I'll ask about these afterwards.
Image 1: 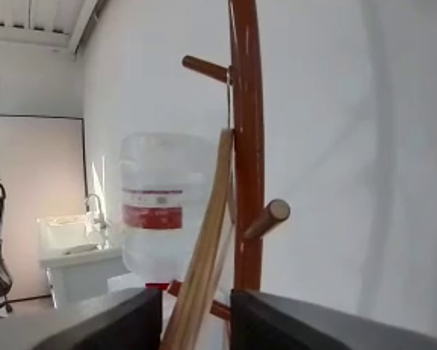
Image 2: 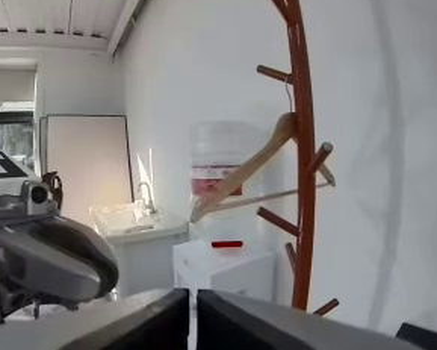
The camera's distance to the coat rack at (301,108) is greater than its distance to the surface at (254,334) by 0.328 m.
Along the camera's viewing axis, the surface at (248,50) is 0.870 m out.
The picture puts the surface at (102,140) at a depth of 2.427 m.
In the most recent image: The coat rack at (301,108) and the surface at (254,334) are 0.394 m apart.
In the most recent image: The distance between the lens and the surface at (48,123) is 2.103 m.
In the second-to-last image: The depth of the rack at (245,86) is 0.231 m.
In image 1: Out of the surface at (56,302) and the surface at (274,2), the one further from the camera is the surface at (56,302).
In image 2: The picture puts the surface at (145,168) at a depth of 2.076 m.
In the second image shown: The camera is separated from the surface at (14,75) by 2.328 m.
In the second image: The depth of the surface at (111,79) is 2.883 m.
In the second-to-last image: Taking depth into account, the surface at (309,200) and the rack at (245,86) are 0.330 m apart.
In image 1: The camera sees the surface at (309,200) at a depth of 0.476 m.
